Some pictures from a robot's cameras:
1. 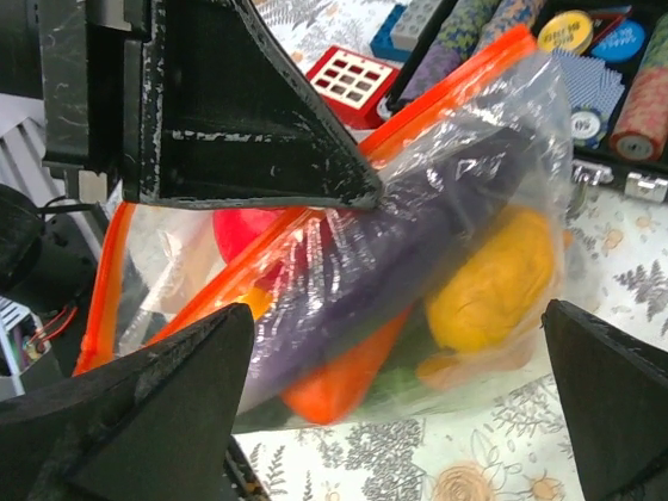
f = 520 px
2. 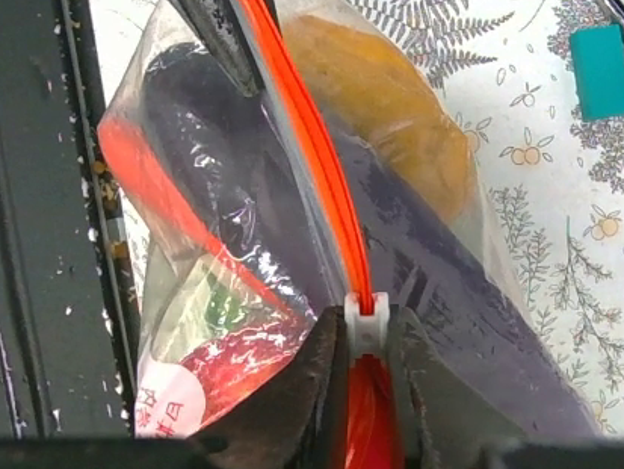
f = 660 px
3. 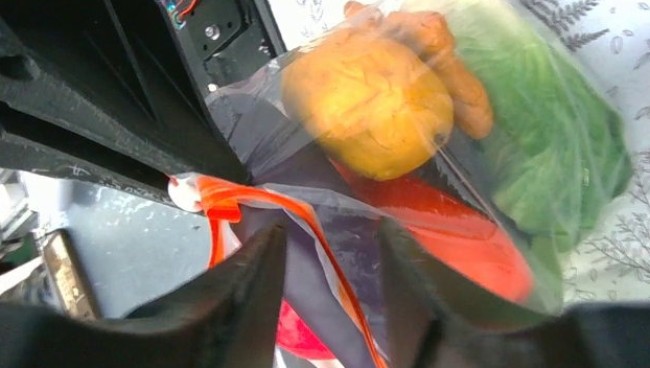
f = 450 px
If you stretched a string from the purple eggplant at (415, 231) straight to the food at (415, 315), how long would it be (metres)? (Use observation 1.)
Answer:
0.036
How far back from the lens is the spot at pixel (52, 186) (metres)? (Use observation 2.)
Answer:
0.370
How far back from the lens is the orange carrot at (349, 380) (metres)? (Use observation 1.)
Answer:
0.200
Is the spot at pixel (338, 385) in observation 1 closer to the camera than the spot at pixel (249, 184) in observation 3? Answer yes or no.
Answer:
no
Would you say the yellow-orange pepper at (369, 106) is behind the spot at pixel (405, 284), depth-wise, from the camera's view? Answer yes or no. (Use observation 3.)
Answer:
yes
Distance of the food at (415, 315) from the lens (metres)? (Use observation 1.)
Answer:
0.208
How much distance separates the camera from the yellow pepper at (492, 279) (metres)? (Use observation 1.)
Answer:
0.206
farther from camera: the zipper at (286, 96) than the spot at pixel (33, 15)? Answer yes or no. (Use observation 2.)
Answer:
no
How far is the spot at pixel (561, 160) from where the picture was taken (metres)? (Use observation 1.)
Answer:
0.199
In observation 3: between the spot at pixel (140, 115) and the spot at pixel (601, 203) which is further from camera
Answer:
spot at pixel (601, 203)
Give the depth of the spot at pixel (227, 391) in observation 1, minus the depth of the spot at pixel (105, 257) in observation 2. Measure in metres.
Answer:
-0.239
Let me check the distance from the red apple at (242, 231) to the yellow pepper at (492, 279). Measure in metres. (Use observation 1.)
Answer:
0.108
